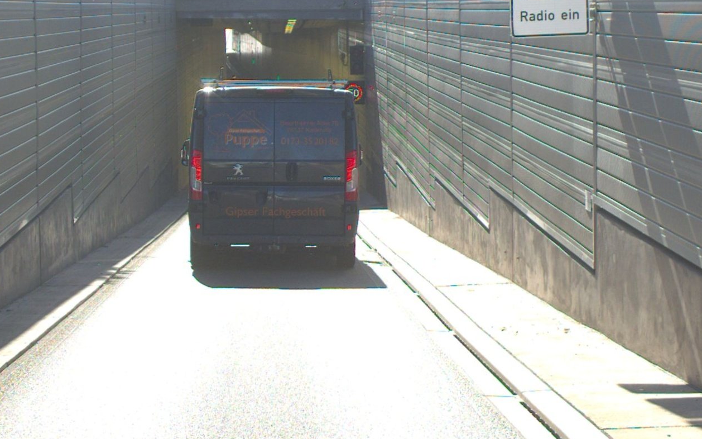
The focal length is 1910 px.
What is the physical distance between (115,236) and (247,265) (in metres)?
4.00

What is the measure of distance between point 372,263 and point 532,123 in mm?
4944

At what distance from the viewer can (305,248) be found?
21926mm

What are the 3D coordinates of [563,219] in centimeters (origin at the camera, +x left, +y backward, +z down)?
(-190, -1714, 0)

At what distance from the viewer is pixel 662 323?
12824 mm

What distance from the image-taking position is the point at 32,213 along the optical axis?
58.0ft

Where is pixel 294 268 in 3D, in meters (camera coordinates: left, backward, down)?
(0.68, -23.11, 0.59)

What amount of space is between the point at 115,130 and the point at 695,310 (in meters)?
16.1

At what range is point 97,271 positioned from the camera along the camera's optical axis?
21407 millimetres

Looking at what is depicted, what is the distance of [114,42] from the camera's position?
1044 inches

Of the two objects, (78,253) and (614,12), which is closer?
(614,12)

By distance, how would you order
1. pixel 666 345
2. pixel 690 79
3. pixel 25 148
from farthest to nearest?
pixel 25 148 > pixel 666 345 > pixel 690 79

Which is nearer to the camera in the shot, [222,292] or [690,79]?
[690,79]

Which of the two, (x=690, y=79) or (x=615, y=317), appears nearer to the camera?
(x=690, y=79)

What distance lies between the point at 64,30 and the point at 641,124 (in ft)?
27.7

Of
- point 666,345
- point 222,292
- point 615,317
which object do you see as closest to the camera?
point 666,345

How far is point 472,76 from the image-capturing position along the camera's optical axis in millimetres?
25001

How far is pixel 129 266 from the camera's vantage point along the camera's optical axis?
73.4 ft

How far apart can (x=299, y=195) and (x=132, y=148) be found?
321 inches

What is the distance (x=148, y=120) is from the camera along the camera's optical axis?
33096 mm

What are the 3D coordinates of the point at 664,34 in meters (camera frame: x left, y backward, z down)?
(-2.04, -12.50, -1.19)

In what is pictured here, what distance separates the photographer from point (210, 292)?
19.5 metres

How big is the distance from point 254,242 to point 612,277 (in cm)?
782
